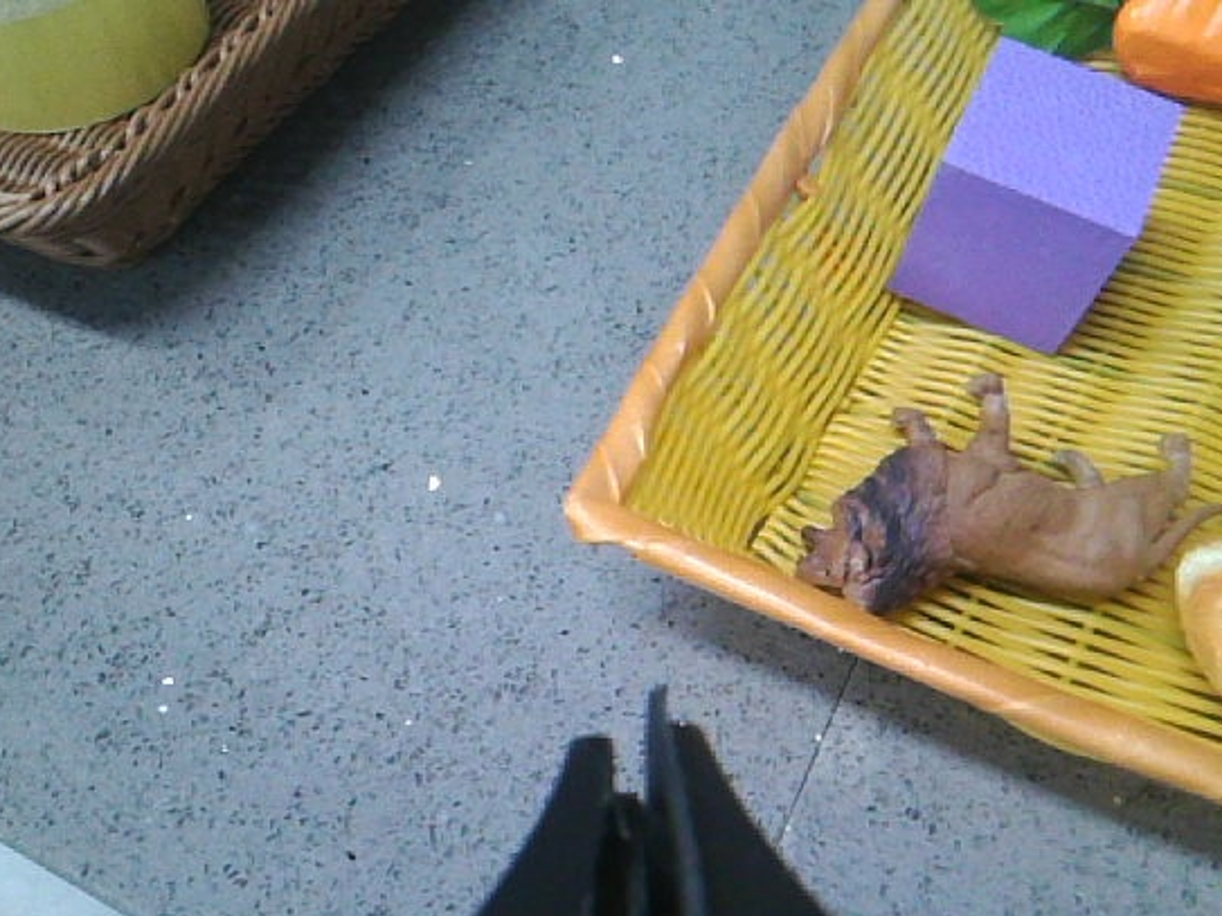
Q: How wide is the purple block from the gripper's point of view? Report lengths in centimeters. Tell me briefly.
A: roughly 5.8 centimeters
